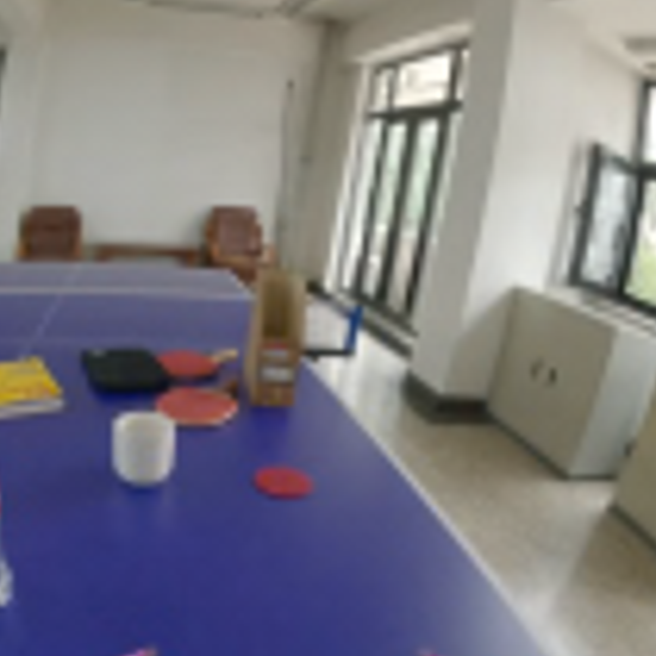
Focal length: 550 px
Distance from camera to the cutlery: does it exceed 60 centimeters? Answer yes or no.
can't see any cutlery

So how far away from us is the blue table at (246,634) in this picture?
51.0 centimeters

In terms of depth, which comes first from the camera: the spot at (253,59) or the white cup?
the white cup

